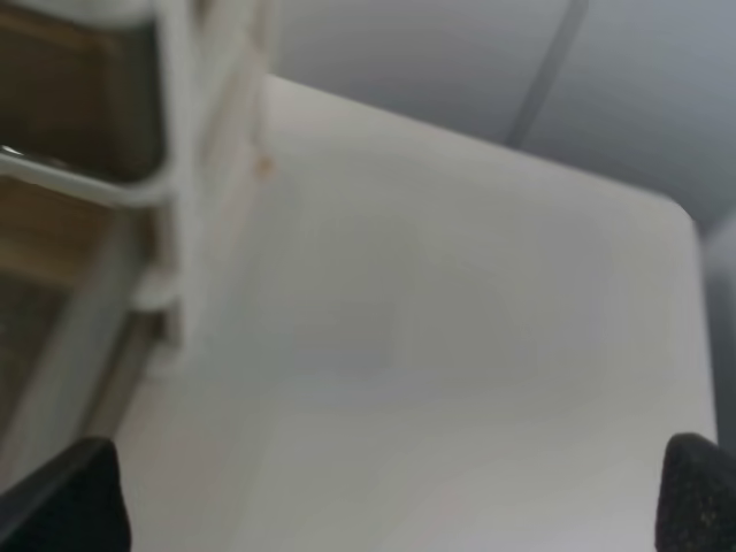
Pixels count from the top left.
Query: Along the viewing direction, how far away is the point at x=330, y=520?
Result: 0.435 m.
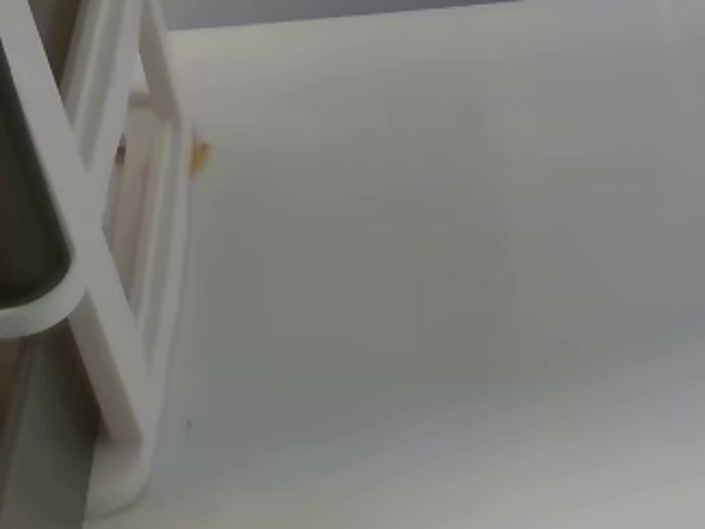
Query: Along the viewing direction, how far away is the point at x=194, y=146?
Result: 0.594 m.
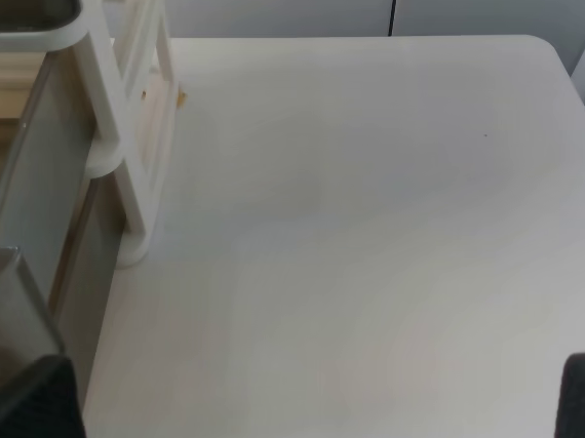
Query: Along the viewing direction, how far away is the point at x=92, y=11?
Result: 0.334 m.
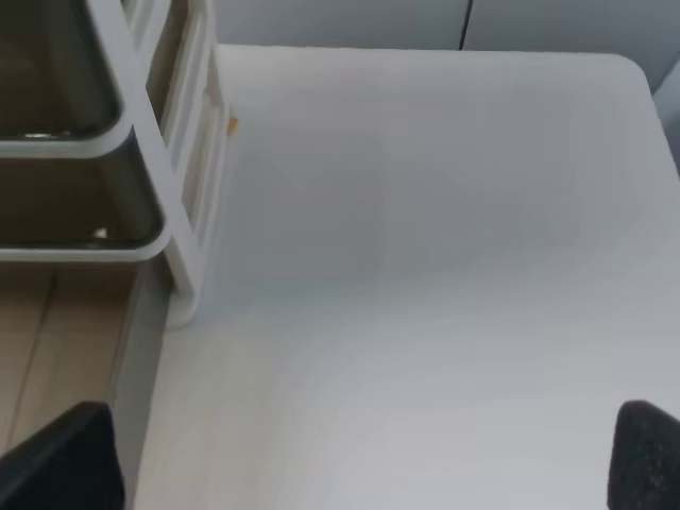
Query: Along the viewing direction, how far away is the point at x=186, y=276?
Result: 0.437 m.
